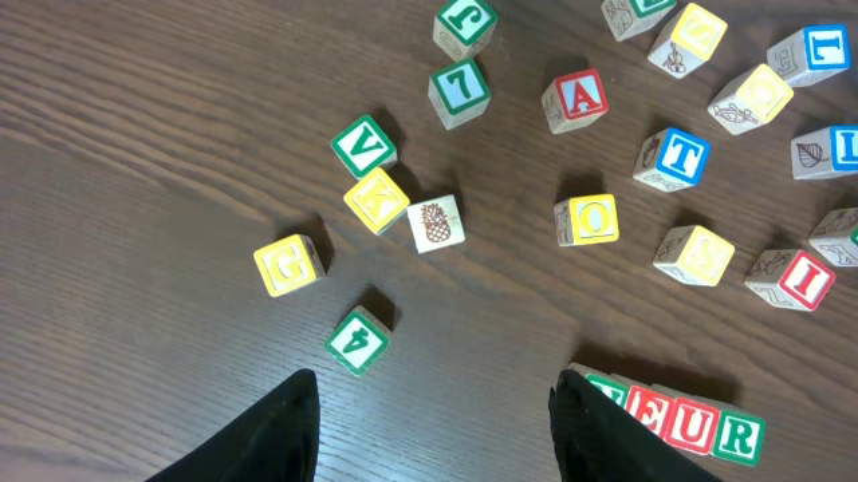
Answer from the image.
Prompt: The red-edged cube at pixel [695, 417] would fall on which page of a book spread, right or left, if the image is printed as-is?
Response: right

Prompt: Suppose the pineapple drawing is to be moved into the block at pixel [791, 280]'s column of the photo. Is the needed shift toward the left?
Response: no

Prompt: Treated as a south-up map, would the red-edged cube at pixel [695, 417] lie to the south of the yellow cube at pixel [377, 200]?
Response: no

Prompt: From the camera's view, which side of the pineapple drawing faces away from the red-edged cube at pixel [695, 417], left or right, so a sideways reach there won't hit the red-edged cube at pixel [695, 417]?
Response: left

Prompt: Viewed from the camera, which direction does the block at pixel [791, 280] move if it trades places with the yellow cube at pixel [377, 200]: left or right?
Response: left

